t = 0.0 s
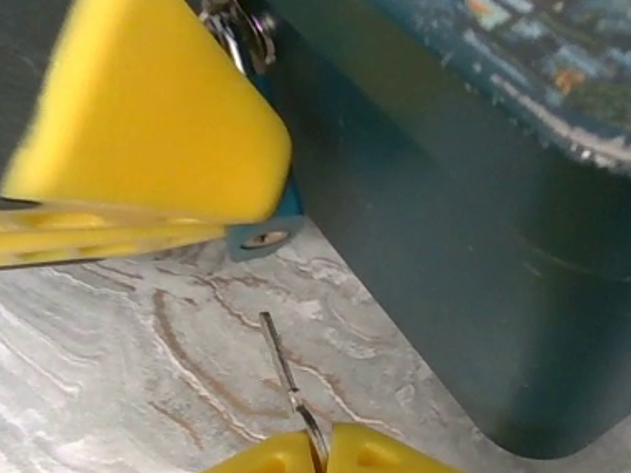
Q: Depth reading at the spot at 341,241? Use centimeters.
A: about 15.4 centimetres
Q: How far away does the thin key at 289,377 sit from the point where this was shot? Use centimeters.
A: about 15.5 centimetres
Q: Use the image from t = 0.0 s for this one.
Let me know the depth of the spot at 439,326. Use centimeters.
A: about 12.2 centimetres
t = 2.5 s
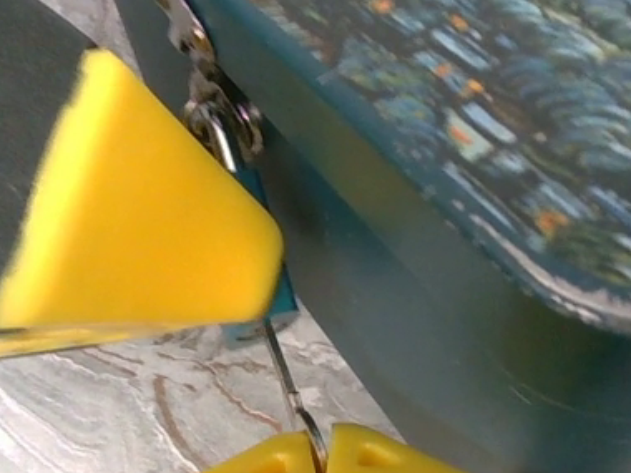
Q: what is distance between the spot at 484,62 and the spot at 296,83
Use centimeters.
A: about 2.4 centimetres
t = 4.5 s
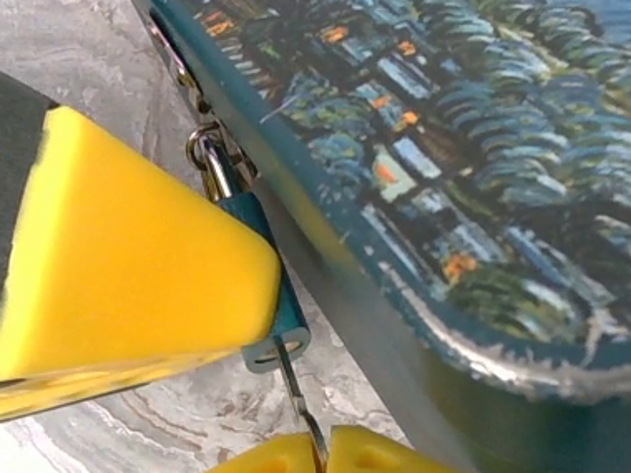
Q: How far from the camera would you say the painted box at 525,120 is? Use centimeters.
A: about 7.3 centimetres
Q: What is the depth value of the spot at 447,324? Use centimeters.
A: about 6.2 centimetres
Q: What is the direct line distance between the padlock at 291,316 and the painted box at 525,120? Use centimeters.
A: about 4.5 centimetres
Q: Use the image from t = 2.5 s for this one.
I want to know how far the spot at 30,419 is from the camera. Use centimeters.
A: about 17.5 centimetres
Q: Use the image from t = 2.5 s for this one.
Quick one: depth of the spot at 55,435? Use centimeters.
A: about 17.1 centimetres
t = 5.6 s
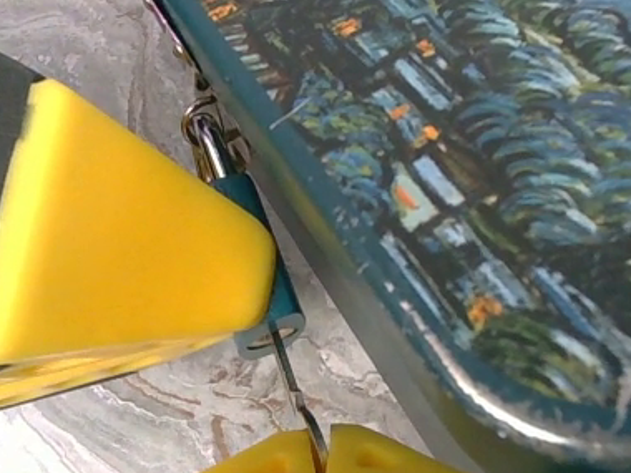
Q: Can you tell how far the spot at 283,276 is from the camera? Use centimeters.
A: about 9.6 centimetres
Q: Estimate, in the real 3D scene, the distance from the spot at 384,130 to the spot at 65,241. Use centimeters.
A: about 4.0 centimetres
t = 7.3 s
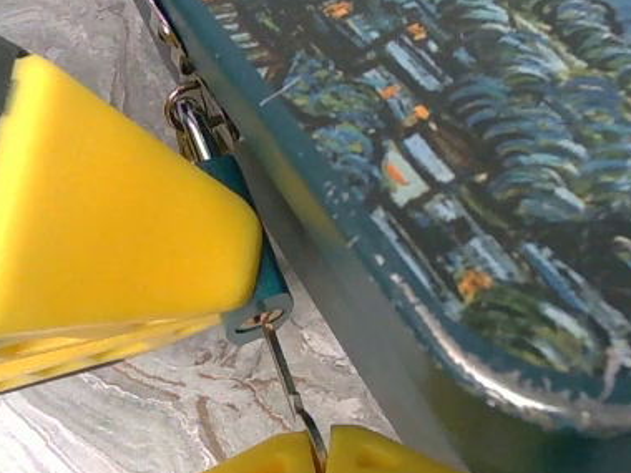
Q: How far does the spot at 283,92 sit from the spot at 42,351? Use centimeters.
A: about 4.9 centimetres
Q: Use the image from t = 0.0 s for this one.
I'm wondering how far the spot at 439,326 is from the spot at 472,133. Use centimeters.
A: about 6.3 centimetres
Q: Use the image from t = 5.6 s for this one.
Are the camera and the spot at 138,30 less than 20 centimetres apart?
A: no
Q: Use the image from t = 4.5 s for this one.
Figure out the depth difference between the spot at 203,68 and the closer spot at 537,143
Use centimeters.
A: about 2.8 centimetres
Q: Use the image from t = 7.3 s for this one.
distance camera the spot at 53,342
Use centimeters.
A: about 8.8 centimetres
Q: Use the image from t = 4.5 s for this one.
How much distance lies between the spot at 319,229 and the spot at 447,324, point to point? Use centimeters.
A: about 2.3 centimetres
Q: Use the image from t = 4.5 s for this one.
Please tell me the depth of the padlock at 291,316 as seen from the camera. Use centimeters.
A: about 9.8 centimetres
